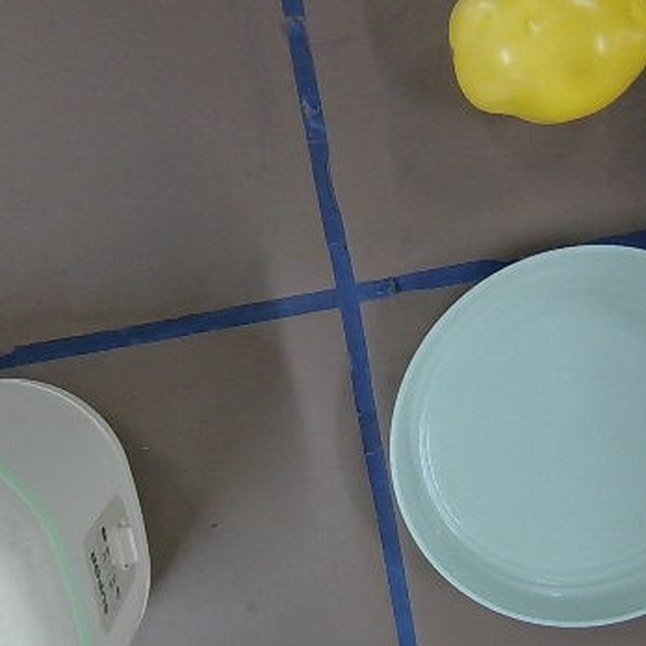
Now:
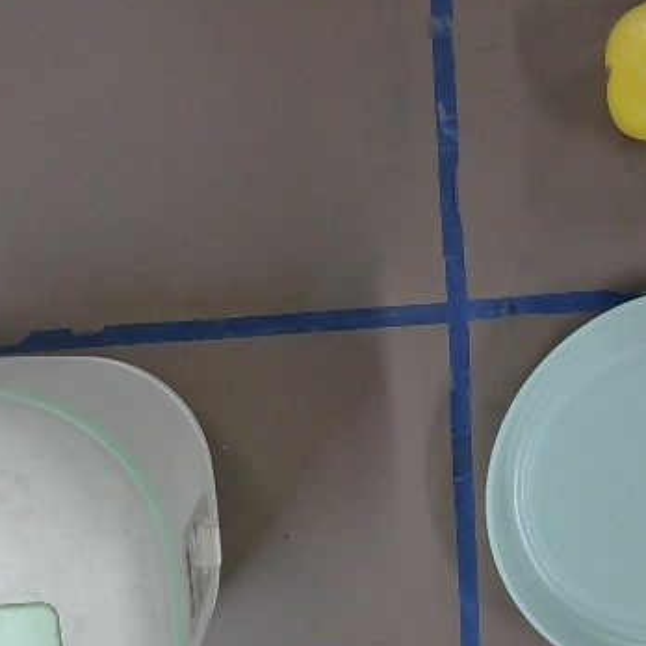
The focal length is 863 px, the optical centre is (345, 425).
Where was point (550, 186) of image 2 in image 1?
[419, 166]
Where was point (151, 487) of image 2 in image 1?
[39, 500]
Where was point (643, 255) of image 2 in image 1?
[516, 222]
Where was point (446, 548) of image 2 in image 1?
[366, 520]
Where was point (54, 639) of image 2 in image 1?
out of view
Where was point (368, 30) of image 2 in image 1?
[226, 37]
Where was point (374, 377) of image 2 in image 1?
[276, 367]
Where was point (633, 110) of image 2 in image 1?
[482, 87]
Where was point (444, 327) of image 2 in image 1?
[336, 312]
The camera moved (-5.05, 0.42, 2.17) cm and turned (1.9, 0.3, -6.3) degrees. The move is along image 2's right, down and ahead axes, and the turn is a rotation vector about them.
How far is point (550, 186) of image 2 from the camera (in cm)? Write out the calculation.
Match in image 1: (419, 166)
Lens distortion: small
Corrected for the turn = (419, 166) rotated by (-1.9, -0.3, 6.3) degrees = (440, 206)
Disparity in x = 440 - 550 = -110 px
Pixels from centre = 440 - 345 = 95 px
Depth = (focal length * move right - pixels from centre * move ahead) / disparity = (863 * (-5.05) - 95 * 2.17) / (-110) = (-4358.15 - 206.15) / (-110) = -4564.3 / (-110) = 41.5 cm
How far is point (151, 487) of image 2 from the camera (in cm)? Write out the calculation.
Match in image 1: (39, 500)
Lens distortion: small
Corrected for the turn = (39, 500) rotated by (-1.9, -0.3, 6.3) degrees = (25, 495)
Disparity in x = 25 - 151 = -126 px
Pixels from centre = 25 - 345 = -320 px
Depth = (focal length * move right - pixels from centre * move ahead) / disparity = (863 * (-5.05) - (-320) * 2.17) / (-126) = (-4358.15 - (-694.4)) / (-126) = -3663.75 / (-126) = 29.1 cm
